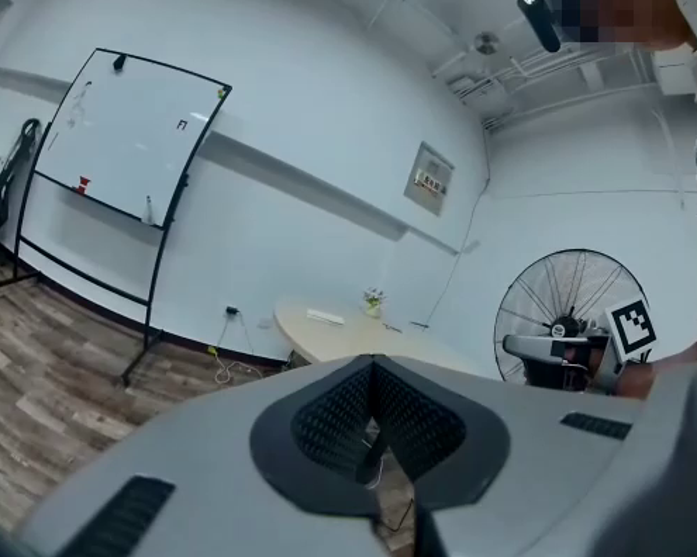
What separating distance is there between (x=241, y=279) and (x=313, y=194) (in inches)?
31.42

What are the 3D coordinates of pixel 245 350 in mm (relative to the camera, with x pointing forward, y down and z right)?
(1564, 566, -786)

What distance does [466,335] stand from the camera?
5.603ft

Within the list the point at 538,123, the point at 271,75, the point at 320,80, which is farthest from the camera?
the point at 538,123

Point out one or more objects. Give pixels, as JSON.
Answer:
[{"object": "stand", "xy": [128, 141]}]

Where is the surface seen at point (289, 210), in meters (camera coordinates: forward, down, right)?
(1.459, -0.481, -0.431)

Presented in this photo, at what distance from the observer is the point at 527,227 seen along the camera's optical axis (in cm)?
140.1

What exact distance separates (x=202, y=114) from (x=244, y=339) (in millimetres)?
1513

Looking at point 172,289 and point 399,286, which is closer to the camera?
point 172,289

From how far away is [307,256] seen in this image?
5.193 ft

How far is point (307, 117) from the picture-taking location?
1.203 metres

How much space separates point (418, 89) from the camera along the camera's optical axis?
1.415m

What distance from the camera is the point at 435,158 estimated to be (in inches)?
64.82

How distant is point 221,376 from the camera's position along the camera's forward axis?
1.320 meters

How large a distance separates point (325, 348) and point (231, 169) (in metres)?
1.331

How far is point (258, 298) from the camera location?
4.985 feet

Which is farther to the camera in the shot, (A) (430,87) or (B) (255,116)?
(A) (430,87)

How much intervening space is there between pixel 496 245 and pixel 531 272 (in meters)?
0.913
